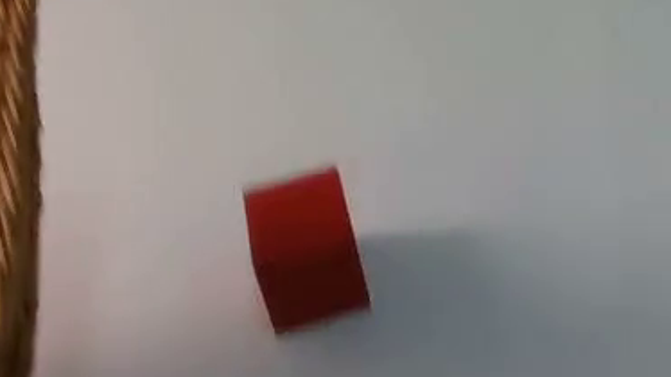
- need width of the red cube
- 1.9 inches
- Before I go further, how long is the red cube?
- 2.7 inches
